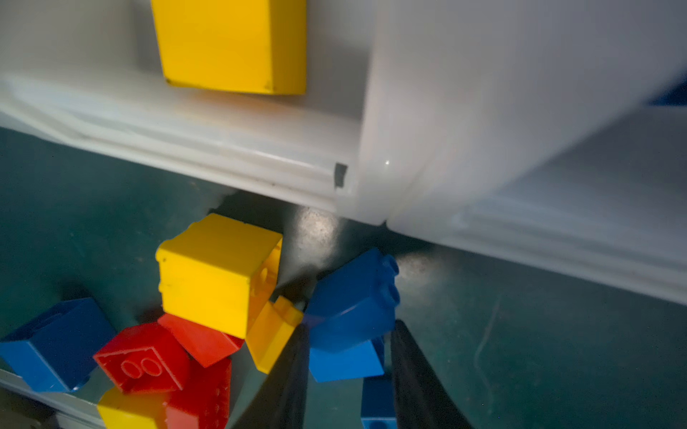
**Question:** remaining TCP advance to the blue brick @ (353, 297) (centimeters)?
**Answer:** roughly 0.7 cm

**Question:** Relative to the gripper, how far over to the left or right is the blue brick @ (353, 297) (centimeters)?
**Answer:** right: 0.5 cm

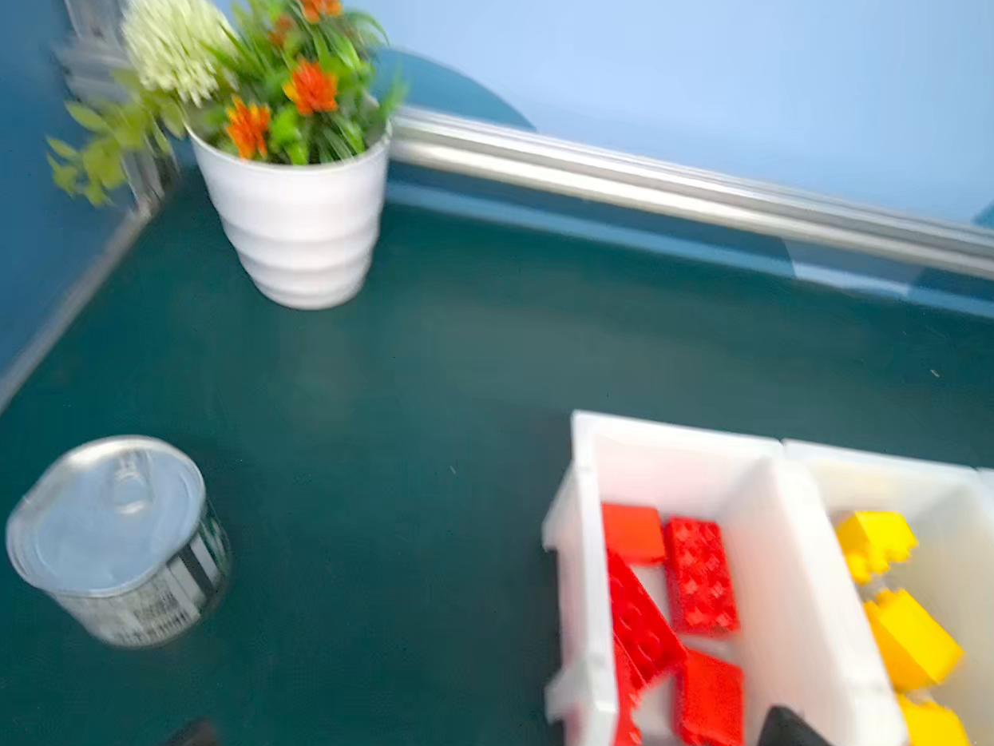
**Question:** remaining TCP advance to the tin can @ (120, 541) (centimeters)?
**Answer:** roughly 11.8 cm

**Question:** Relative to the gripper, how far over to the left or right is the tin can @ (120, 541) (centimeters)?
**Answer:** left: 15.0 cm

